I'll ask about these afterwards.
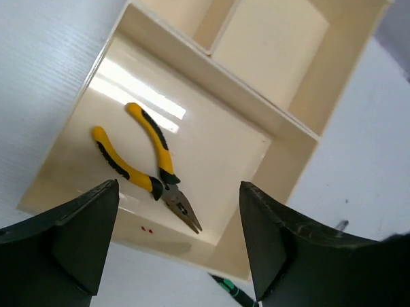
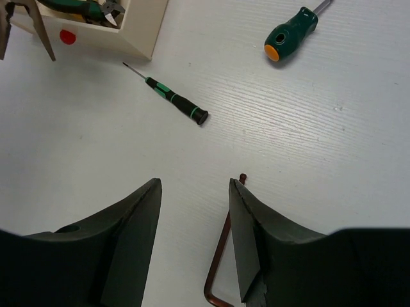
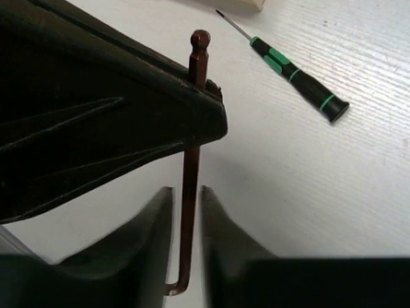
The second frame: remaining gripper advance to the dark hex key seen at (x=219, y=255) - 0.017 metres
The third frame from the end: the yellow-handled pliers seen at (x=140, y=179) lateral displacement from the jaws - Left 0.042 metres
